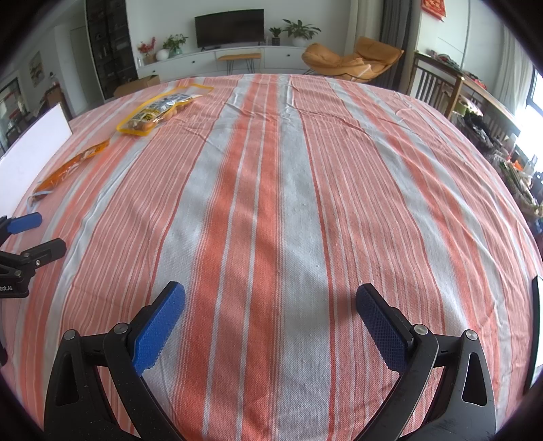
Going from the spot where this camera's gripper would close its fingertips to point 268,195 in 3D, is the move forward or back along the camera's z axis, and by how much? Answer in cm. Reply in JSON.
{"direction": "forward", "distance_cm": 3.4}

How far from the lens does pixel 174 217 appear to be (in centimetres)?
15.1

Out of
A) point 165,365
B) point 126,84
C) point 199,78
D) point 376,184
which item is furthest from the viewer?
point 126,84

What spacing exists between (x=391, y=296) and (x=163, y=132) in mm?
306

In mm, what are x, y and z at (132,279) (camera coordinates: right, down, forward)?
(-94, 38, 119)

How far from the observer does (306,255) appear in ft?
0.43

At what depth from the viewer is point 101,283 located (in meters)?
0.12

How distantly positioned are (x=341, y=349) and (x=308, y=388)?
0.03m

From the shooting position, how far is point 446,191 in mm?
170

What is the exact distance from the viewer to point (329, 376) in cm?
8.7

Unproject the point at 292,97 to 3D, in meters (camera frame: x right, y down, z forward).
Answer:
(0.039, -0.210, 0.300)

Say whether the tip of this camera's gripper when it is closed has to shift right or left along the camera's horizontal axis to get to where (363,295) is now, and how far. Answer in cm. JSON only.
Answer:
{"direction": "right", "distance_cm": 4.9}

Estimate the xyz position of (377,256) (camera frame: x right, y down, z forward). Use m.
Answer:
(0.075, 0.022, 0.130)

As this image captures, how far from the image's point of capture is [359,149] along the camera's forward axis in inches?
8.18

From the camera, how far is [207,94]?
0.32m

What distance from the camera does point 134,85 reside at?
1834 millimetres

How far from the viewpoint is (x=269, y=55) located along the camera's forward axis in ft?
6.33

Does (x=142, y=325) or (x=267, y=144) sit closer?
(x=142, y=325)

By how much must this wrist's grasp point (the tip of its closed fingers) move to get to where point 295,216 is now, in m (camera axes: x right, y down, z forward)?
(0.018, -0.042, 0.022)

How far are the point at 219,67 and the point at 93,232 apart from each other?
109.50 inches

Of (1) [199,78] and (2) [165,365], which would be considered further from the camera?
(1) [199,78]

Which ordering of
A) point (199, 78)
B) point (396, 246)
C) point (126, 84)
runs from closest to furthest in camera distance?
point (396, 246) < point (199, 78) < point (126, 84)

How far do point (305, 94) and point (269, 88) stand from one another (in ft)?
0.22

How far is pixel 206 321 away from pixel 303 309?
56 mm

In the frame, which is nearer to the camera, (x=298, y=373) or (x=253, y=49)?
(x=298, y=373)

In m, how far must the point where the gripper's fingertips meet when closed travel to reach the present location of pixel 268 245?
0.02

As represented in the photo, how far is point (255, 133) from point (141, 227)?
15.6 cm
